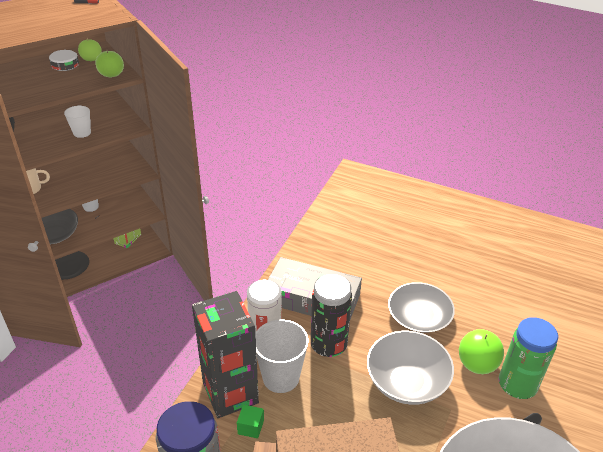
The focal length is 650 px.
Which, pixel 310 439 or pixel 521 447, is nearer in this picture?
pixel 310 439

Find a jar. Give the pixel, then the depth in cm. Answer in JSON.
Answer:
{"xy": [528, 358], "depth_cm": 95.4}

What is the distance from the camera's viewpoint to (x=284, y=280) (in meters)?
1.154

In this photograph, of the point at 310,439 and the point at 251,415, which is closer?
the point at 310,439

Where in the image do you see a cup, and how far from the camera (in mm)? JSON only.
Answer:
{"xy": [281, 347], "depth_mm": 1050}

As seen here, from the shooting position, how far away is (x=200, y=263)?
2.300m

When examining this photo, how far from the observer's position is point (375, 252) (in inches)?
50.31

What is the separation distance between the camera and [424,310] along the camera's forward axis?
1.159m

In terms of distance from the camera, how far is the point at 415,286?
46.67 inches

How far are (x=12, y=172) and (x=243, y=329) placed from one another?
1171 mm

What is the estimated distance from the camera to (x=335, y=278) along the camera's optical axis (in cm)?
102.5

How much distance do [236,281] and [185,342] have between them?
0.333m

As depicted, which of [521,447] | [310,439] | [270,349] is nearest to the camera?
[310,439]

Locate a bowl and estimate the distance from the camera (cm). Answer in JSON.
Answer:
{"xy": [410, 367], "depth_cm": 106.3}

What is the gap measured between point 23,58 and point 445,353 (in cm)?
177.4

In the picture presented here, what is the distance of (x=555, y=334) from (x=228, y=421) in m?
0.509

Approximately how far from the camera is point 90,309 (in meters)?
2.402

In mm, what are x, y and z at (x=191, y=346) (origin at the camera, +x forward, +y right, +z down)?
(2278, -378, 416)

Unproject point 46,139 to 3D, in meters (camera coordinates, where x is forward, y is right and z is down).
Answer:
(2.178, -0.823, -0.280)

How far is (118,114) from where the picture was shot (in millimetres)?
2302
